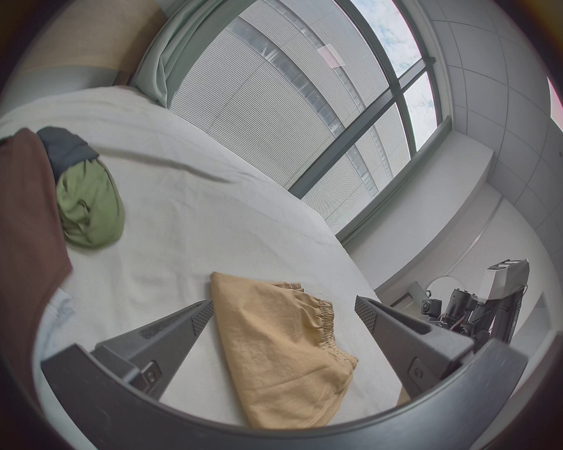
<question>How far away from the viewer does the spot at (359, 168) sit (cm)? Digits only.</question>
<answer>149</answer>
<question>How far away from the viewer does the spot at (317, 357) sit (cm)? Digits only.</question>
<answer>17</answer>
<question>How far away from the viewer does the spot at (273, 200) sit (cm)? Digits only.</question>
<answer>77</answer>
